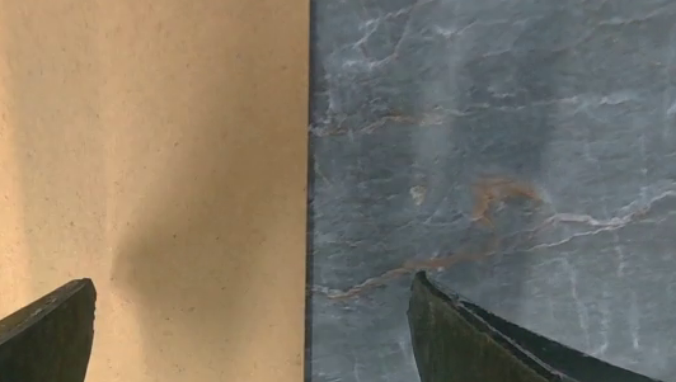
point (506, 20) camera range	14.6 cm
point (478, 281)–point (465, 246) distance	1.1 cm
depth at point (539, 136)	15.1 cm
